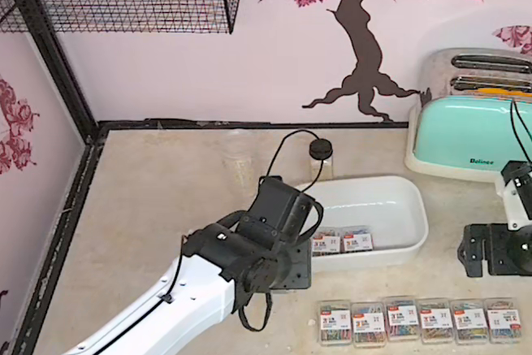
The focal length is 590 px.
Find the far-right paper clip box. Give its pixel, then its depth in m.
(401, 315), 0.933 m
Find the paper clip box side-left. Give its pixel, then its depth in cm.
(366, 322), 92.9 cm
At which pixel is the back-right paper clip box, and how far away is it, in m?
(436, 315), 0.934 m
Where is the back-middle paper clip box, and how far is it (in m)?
(471, 317), 0.931 m
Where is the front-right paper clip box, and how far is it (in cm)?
(505, 326), 92.3 cm
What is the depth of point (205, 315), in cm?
54.5
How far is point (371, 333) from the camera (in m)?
0.917
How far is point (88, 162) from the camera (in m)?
1.243
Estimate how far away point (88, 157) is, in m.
1.253
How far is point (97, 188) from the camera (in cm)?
116.2
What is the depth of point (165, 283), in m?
0.537
